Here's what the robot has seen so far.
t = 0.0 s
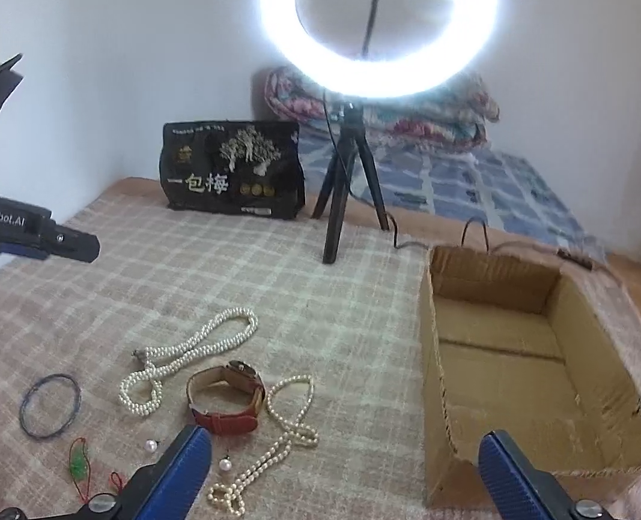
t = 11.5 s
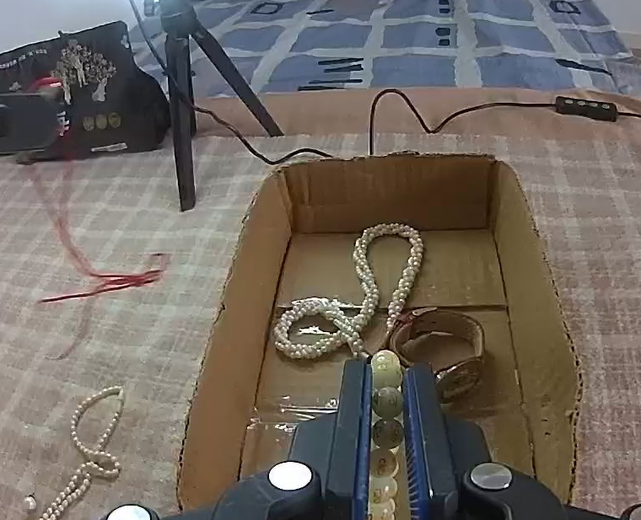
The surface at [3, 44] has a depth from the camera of 28 inches.
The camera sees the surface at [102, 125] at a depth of 21 inches.
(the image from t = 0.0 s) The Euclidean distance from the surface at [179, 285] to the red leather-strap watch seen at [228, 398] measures 7 inches.
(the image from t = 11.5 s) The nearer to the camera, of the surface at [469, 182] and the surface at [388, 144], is the surface at [469, 182].
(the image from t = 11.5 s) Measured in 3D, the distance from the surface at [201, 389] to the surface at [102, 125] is 16 inches.
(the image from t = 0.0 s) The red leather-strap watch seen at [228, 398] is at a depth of 10 inches.
